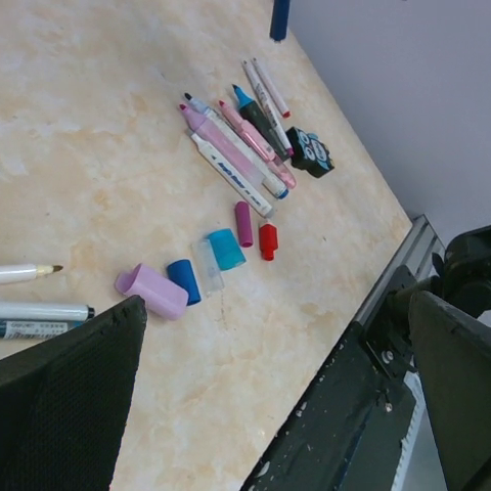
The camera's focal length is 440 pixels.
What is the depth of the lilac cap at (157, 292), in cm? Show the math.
True size ≈ 4.7 cm
Endpoints: (121, 272), (185, 309)
Size in pixels = √((185 − 121)² + (309 − 272)²) = 74 px
Depth = focal length × true size ÷ size in pixels = 440 × 4.7 ÷ 74 = 27.9 cm
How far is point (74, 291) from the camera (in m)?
0.258
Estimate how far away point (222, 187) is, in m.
0.404
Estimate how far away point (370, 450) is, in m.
0.388
